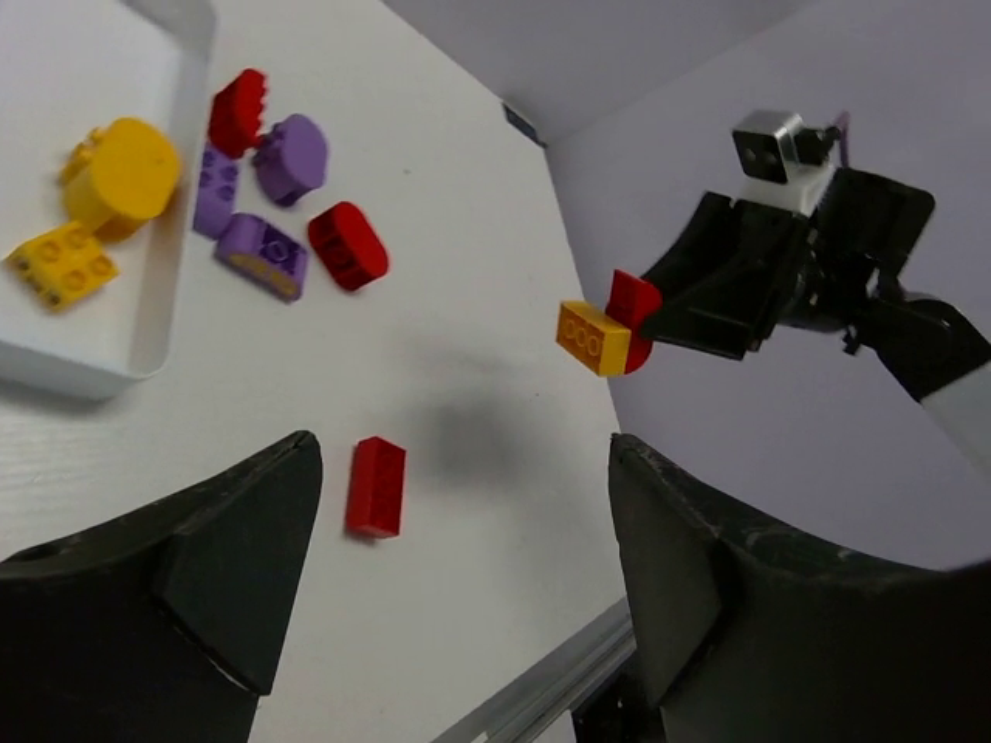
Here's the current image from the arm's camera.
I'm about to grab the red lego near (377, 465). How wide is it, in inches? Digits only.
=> 1.4
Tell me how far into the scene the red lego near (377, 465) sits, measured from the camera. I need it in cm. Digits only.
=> 42.0
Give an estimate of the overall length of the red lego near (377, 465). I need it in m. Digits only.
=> 0.066
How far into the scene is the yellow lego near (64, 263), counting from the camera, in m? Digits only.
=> 0.285
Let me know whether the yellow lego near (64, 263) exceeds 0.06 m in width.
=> nope
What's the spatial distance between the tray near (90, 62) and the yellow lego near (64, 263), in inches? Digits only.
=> 5.7
